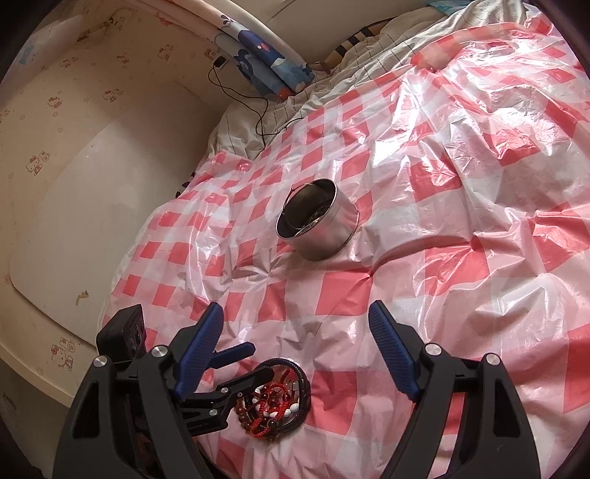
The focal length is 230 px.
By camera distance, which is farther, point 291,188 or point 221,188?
point 221,188

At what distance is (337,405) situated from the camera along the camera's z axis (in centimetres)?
14.6

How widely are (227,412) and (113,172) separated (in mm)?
972

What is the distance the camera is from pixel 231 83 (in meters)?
0.915

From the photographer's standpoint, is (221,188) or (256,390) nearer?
(256,390)

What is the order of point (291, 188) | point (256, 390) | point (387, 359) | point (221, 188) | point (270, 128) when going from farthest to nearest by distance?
point (270, 128)
point (221, 188)
point (291, 188)
point (256, 390)
point (387, 359)

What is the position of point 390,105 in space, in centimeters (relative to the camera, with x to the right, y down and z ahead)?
(17.7, -26.8, 34.0)

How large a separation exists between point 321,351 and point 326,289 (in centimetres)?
6.4

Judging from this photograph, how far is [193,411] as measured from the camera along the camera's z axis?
131 mm

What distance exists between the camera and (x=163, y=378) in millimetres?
58

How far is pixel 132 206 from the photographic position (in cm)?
71.8

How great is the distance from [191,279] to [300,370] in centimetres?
34.8

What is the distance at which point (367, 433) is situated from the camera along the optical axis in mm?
109

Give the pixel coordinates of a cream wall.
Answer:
(74,192)

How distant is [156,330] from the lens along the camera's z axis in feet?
1.242

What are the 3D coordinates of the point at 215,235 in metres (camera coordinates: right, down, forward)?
(-0.197, -0.029, 0.532)

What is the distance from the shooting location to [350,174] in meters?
0.328

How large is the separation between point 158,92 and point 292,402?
141.6 cm
